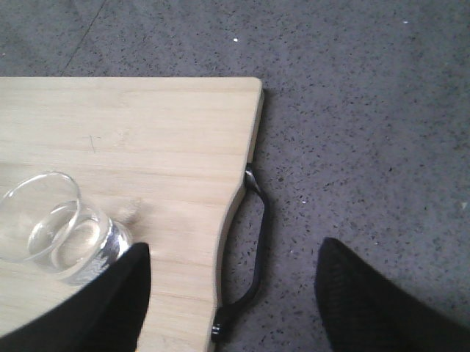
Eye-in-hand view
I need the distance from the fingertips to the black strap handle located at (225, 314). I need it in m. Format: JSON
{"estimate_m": 0.094}
